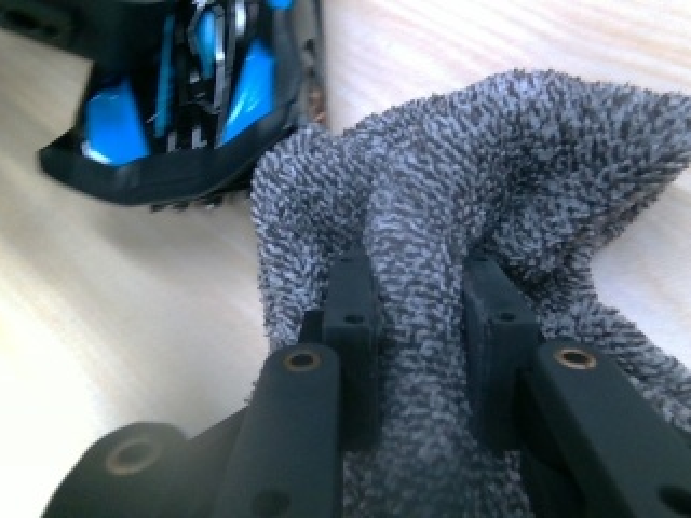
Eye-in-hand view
The camera is separated from the grey cloth at <484, 171> by eighty-five millimetres.
The camera is separated from the spot at <612, 260> by one hundred fourteen millimetres.
The camera is separated from the spot at <124, 419> by one hundred twenty-nine millimetres.
